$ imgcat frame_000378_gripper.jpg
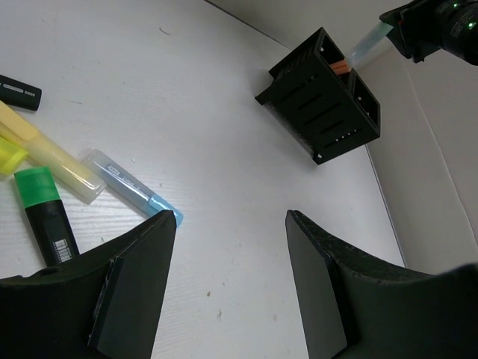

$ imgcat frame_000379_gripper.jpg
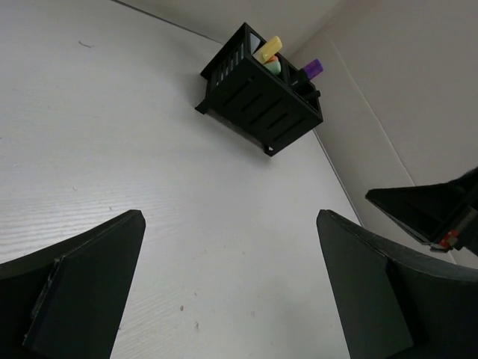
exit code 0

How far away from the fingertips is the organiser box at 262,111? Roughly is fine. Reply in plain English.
roughly 381 millimetres
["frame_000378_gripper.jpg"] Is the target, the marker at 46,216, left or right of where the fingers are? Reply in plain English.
Left for the marker at 46,216.
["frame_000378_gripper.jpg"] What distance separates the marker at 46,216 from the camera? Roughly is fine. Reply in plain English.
It's roughly 239 millimetres from the lens.
